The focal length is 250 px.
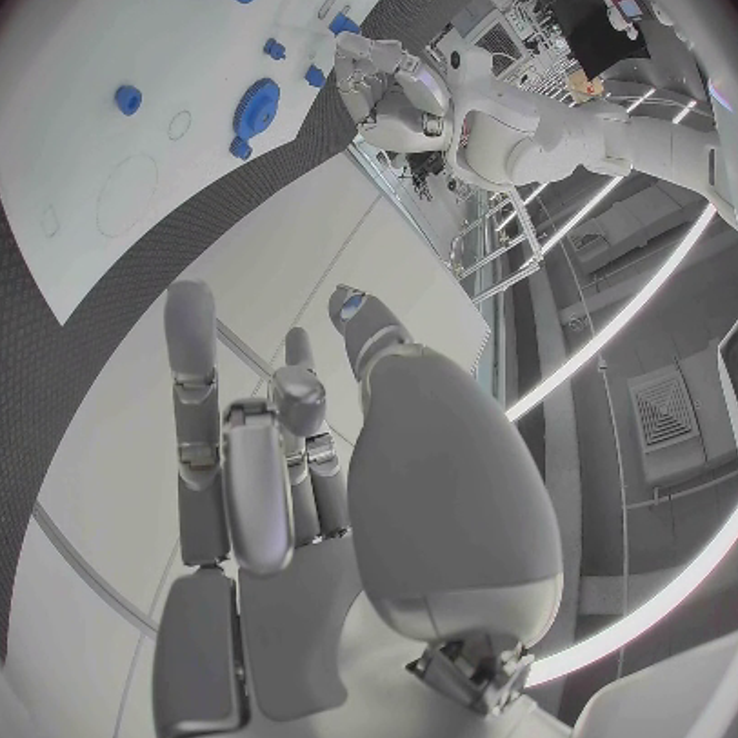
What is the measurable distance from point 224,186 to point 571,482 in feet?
8.994

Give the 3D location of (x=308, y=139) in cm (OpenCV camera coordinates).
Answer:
(-12.3, -38.3, 42.0)

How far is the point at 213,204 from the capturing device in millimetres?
300

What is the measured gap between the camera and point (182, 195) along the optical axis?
8.27 inches

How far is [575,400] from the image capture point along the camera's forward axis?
6.780ft

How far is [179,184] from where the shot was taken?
0.626 feet

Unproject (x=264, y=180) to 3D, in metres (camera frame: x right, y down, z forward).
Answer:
(-0.201, -0.298, 0.406)

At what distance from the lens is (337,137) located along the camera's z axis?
55.3 centimetres

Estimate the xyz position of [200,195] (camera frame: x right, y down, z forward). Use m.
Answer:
(-0.219, -0.188, 0.251)

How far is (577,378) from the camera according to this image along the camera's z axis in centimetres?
211.2

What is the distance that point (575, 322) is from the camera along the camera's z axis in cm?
236.8

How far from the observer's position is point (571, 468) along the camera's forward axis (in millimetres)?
1785

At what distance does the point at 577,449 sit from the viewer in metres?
1.808

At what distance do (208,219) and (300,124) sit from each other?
0.200 meters
